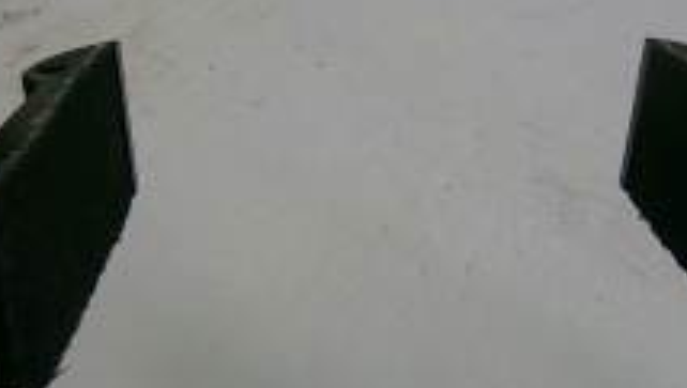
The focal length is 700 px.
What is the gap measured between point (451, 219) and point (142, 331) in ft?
0.326

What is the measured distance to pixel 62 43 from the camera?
0.965 ft

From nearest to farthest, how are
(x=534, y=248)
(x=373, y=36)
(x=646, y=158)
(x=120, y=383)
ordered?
(x=646, y=158) → (x=120, y=383) → (x=534, y=248) → (x=373, y=36)

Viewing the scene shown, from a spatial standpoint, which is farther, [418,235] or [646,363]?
[418,235]

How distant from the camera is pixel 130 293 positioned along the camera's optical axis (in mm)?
209

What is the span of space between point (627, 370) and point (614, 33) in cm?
15.6

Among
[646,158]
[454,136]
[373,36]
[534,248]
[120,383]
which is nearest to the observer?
[646,158]

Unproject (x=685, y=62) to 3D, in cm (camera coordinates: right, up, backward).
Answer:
(4.8, 1.9, -9.8)

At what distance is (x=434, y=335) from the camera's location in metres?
0.199

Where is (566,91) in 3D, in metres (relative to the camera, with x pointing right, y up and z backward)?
(0.085, 0.040, -0.267)

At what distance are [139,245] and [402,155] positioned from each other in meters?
0.093

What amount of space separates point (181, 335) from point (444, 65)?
14.8 centimetres

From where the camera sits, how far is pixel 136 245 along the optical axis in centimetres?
22.0

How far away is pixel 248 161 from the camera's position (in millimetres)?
245

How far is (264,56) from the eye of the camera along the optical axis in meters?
0.285

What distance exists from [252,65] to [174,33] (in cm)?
4.3

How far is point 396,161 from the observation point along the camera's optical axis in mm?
243

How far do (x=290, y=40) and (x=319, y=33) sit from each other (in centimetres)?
1.3

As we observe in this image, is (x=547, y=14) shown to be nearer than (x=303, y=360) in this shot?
No

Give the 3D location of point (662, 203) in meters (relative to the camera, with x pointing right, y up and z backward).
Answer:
(0.047, -0.001, -0.106)

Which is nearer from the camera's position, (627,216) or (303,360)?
(303,360)

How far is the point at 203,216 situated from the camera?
22.8 cm

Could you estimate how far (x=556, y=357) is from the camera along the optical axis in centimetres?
19.4
